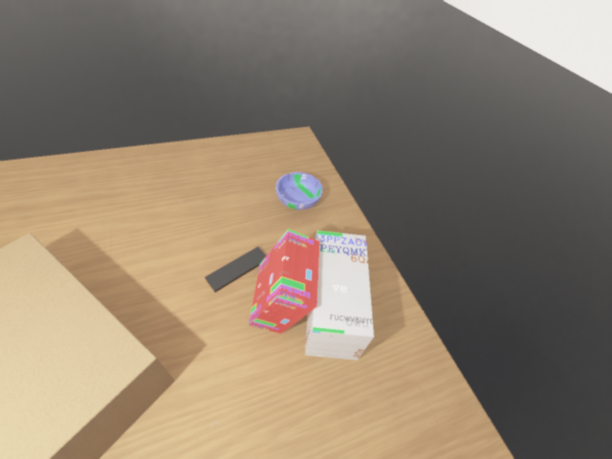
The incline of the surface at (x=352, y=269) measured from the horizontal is 0°.
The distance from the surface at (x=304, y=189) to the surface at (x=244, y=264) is 18.9 cm.
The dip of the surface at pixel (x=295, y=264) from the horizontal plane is 23°.
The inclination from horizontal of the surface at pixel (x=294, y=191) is 1°.
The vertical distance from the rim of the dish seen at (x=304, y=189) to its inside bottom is 2.2 cm.
